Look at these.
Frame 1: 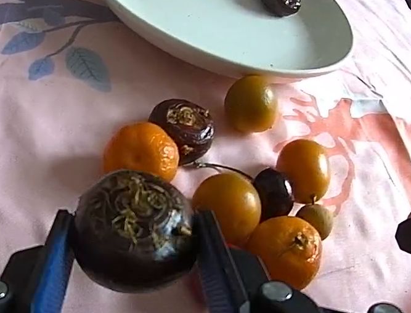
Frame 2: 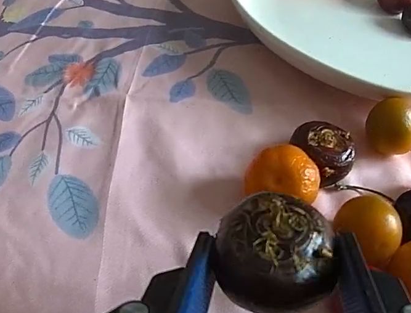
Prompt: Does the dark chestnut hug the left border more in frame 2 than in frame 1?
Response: No

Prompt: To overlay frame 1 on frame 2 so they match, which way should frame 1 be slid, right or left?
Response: Right

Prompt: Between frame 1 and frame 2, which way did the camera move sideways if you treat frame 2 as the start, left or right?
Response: Right

